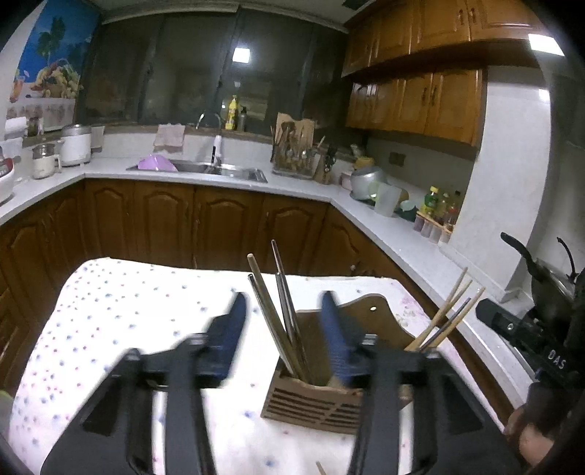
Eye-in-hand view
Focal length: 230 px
The range from the camera to the surface at [273, 103] is 153.7 cm.
The surface at [273, 103] and the surface at [151, 153] are 100.8 cm apart.
The scene depth at the surface at [332, 348] is 8.4 cm.
